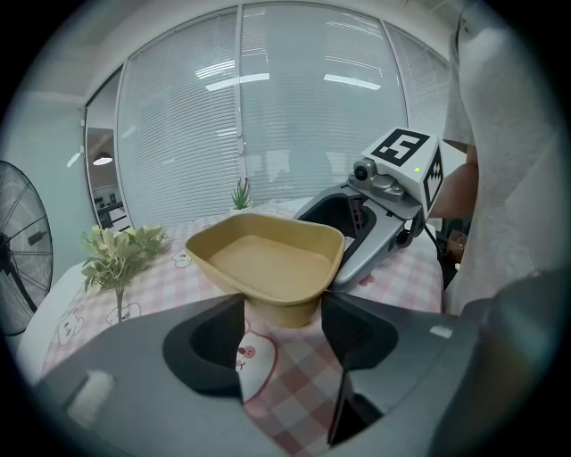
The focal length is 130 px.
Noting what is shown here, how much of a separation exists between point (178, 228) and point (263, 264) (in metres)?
0.43

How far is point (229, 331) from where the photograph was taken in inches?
2.62

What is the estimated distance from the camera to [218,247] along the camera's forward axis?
188 millimetres

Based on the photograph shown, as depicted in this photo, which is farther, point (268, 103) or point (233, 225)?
point (268, 103)

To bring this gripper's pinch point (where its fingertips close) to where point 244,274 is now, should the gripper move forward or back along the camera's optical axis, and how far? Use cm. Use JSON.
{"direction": "forward", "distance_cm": 4.2}

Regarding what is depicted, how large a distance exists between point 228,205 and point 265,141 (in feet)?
1.42

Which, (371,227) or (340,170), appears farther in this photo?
(340,170)

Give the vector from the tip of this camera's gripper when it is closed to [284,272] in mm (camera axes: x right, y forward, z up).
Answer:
(-9, 37, 3)

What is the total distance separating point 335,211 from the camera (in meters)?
0.19

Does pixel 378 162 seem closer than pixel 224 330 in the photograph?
No

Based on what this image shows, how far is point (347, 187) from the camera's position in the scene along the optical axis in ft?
0.56

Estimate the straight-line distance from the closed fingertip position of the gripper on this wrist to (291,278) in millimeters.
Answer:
30

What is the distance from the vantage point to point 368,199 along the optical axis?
0.457ft

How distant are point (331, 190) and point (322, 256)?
3.72 inches

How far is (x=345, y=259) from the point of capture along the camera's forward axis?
0.11 meters

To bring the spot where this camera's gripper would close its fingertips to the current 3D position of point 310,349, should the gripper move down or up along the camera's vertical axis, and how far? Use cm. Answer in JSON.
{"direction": "down", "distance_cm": 6.4}

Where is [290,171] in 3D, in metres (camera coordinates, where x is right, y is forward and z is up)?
(0.030, 0.727, 0.318)

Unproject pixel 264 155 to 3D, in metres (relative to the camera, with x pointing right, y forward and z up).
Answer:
(-0.114, 0.688, 0.400)

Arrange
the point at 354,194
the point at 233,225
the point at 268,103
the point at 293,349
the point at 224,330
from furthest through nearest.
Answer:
the point at 268,103 → the point at 233,225 → the point at 354,194 → the point at 293,349 → the point at 224,330

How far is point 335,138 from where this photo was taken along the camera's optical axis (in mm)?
657

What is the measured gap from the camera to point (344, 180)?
75.1 cm

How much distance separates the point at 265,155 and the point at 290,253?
68.5cm

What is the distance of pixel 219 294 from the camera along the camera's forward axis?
168 millimetres

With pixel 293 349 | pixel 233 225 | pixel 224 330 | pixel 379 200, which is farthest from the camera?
pixel 233 225

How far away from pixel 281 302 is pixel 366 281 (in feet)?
0.52

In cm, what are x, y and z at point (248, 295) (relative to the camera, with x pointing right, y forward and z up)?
(-2.7, 9.2, -5.1)

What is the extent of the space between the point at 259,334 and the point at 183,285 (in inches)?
5.98
